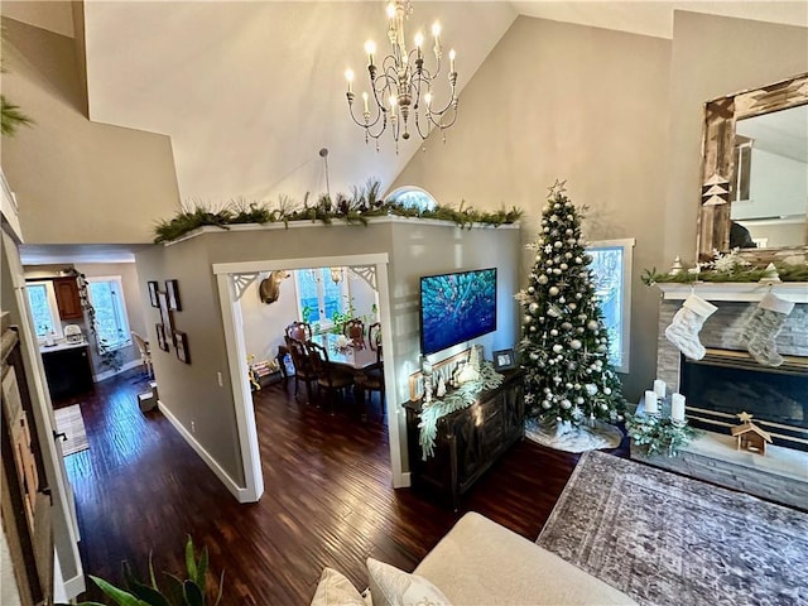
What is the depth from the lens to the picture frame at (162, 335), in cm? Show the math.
Edge pixels: (158, 322), (165, 351)
True span across the line of sight ≈ 39.4 cm
Span in pixels = √((165 − 158)² + (351 − 322)²) = 30 px
Focal length ≈ 340 px
Distance from the camera = focal length × true span / span in pixels = 340 × 39.4 / 30 = 446.5 cm
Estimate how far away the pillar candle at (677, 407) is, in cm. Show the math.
Edge pixels: (678, 393), (677, 421)
True span across the line of sight ≈ 27.9 cm
Span in pixels = √((678 − 677)² + (421 − 393)²) = 28 px
Distance from the camera = focal length × true span / span in pixels = 340 × 27.9 / 28 = 338.8 cm
